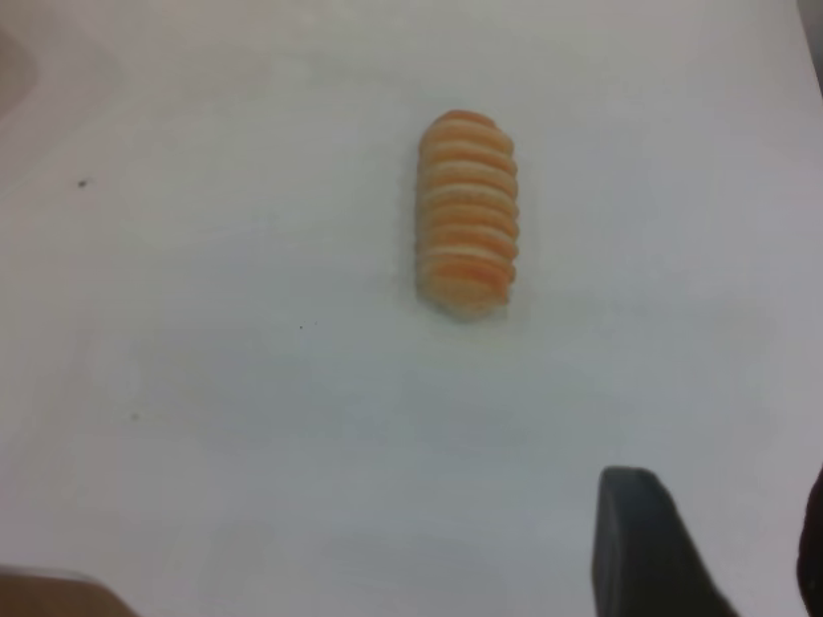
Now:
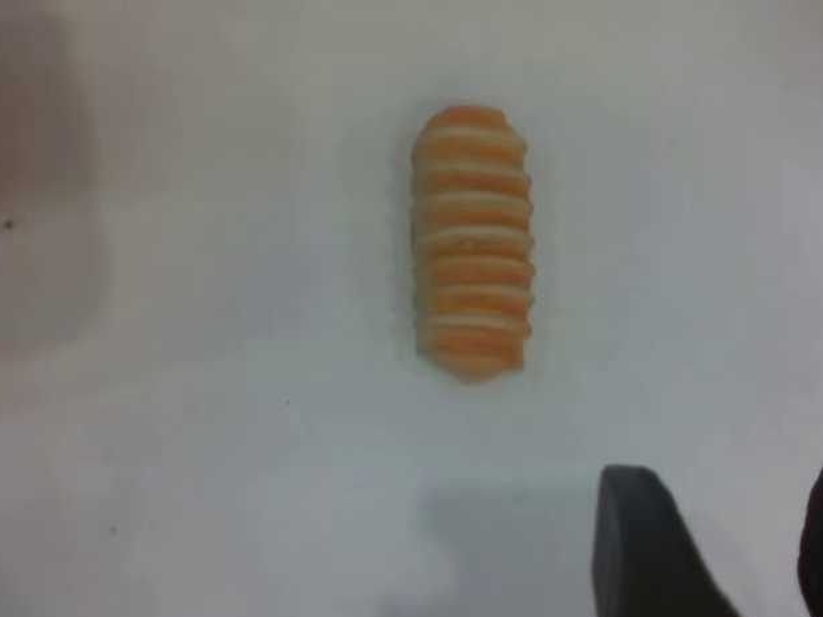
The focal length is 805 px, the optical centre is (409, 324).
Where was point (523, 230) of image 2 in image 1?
[509, 198]
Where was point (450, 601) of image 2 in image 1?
[436, 498]
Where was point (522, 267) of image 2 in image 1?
[508, 221]
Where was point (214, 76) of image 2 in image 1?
[261, 94]
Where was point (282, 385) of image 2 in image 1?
[296, 315]
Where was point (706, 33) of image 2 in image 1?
[661, 90]
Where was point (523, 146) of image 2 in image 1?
[510, 143]
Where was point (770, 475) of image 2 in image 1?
[731, 414]
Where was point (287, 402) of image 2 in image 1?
[299, 328]
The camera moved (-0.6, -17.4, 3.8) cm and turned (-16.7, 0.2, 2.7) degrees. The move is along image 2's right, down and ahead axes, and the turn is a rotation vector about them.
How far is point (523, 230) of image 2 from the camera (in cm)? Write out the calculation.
In image 1: (509, 198)
Lens distortion: small
Corrected for the turn = (509, 198) rotated by (16.7, -0.2, -2.7) degrees = (503, -67)
Disparity in y = -67 − 230 = -297 px
Pixels from centre = -67 − 324 = -391 px
Depth = (focal length × move down − pixels from centre × move ahead) ÷ disparity = (805 × (-17.4) − (-391) × 3.8) ÷ (-297) = (-14007 − (-1485.8)) ÷ (-297) = -12521.2 ÷ (-297) = 42.2 cm
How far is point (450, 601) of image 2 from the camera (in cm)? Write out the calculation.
In image 1: (436, 498)
Lens distortion: small
Corrected for the turn = (436, 498) rotated by (16.7, -0.2, -2.7) degrees = (435, 259)
Disparity in y = 259 − 601 = -342 px
Pixels from centre = 259 − 324 = -65 px
Depth = (focal length × move down − pixels from centre × move ahead) ÷ disparity = (805 × (-17.4) − (-65) × 3.8) ÷ (-342) = (-14007 − (-247)) ÷ (-342) = -13760 ÷ (-342) = 40.2 cm
